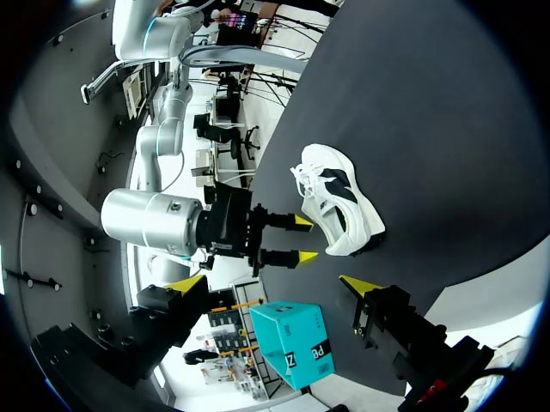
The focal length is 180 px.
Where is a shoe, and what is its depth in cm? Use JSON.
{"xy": [339, 201], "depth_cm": 31.4}
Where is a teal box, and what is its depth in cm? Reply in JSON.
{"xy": [292, 342], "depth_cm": 43.5}
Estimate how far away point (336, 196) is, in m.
0.319
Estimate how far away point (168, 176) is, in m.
3.449
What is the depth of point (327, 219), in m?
0.363
